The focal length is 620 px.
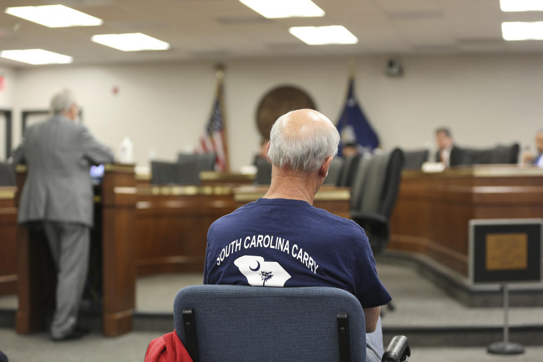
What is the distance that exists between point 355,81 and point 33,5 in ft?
18.9

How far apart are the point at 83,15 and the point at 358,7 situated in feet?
11.3

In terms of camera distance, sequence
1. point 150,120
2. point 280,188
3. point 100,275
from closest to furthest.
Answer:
1. point 280,188
2. point 100,275
3. point 150,120

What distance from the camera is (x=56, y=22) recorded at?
8.23 metres

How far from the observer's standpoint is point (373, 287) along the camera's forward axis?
1.49 meters

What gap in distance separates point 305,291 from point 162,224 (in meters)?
4.70

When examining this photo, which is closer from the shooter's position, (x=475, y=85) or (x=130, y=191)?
(x=130, y=191)

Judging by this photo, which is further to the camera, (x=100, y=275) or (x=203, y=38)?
(x=203, y=38)

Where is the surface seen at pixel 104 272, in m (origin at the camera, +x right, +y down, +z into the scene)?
(-1.12, 0.62, 4.16)

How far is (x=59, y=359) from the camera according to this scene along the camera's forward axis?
3.68m

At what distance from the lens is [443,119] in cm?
1081

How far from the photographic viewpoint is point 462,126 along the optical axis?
1075 centimetres

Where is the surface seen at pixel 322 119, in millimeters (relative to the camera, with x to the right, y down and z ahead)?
(133, -161, 1605)

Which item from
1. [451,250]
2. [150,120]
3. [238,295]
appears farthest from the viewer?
[150,120]

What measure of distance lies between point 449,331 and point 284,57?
320 inches

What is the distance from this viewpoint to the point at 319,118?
5.25 feet

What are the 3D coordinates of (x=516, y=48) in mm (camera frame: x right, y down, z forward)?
(3987, -2162, 10094)

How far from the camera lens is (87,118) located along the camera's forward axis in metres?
12.1

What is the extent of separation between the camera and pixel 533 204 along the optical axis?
4.52 meters

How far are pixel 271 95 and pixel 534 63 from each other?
4572mm

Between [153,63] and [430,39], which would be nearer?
[430,39]

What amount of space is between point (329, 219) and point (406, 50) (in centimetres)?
955

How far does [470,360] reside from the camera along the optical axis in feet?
12.0
